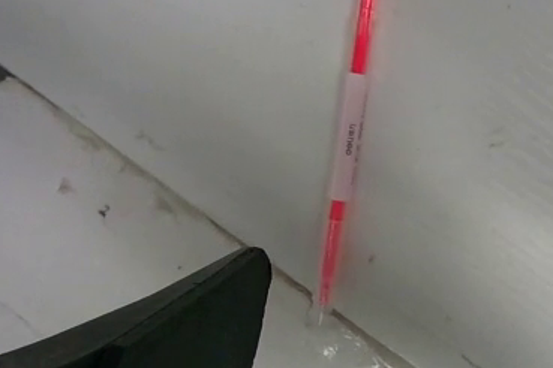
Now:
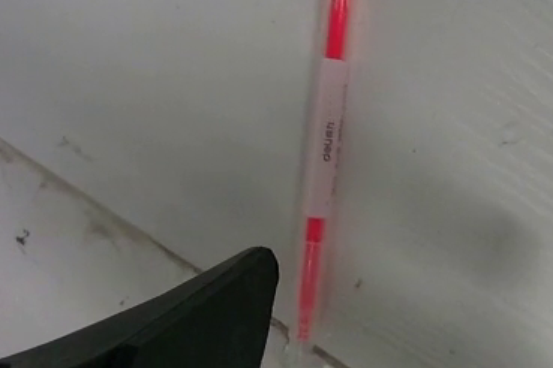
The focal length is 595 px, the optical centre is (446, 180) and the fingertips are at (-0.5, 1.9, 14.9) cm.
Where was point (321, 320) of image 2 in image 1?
[339, 287]
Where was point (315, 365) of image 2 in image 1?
[333, 326]
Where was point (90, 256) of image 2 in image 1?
[156, 228]
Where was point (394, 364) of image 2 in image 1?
[399, 327]
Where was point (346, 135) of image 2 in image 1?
[365, 135]
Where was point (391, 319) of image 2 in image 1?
[397, 288]
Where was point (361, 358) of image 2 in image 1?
[372, 321]
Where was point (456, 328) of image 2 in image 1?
[451, 299]
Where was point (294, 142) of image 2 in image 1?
[323, 139]
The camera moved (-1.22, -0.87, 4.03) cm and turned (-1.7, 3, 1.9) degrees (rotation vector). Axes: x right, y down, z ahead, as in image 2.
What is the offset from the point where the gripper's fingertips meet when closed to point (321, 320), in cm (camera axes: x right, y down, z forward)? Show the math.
In image 1: (339, 287)
Lens distortion: small
Corrected for the turn = (339, 287) rotated by (1.7, -3, -1.9) degrees = (310, 274)
Parallax in y = 274 - 320 = -46 px
Pixels from centre = 274 - 180 = 94 px
Depth = (focal length * move down - pixels from centre * move ahead) / parallax = (595 * (-0.87) - 94 * 4.03) / (-46) = (-517.65 - 378.82) / (-46) = -896.47 / (-46) = 19.5 cm
Right of the camera = (x - centre x) * depth / focal length = (321 - 446) * 19.5 / 595 = -4.1 cm
Down from the camera = (y - centre y) * depth / focal length = (320 - 180) * 19.5 / 595 = 4.6 cm
From the fingertips = (right, down, depth) - fingertips = (-4.1, 4.6, 19.5) - (-0.5, 1.9, 14.9) = (-3.6, 2.7, 4.6) cm
If I closed now, would that point be between the fingertips? no
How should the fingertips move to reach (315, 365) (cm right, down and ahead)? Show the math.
In image 1: (333, 326)
Lens distortion: small
Corrected for the turn = (333, 326) rotated by (1.7, -3, -1.9) degrees = (306, 313)
Parallax in y = 313 - 365 = -52 px
Pixels from centre = 313 - 180 = 133 px
Depth = (focal length * move down - pixels from centre * move ahead) / parallax = (595 * (-0.87) - 133 * 4.03) / (-52) = (-517.65 - 535.99) / (-52) = -1053.64 / (-52) = 20.3 cm
Right of the camera = (x - centre x) * depth / focal length = (315 - 446) * 20.3 / 595 = -4.5 cm
Down from the camera = (y - centre y) * depth / focal length = (365 - 180) * 20.3 / 595 = 6.3 cm
From the fingertips = (right, down, depth) - fingertips = (-4.5, 6.3, 20.3) - (-0.5, 1.9, 14.9) = (-4.0, 4.4, 5.4) cm
If I closed now, would that point be between the fingertips? no
